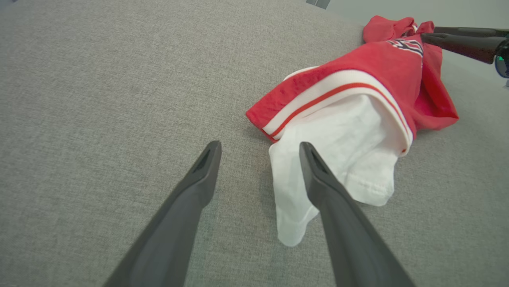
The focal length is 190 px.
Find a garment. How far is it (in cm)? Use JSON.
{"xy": [352, 105], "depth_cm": 11.6}
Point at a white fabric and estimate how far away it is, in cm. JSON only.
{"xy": [352, 130], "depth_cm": 11.6}
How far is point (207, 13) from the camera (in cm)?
24.2
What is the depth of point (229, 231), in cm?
13.6
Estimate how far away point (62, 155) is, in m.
0.130
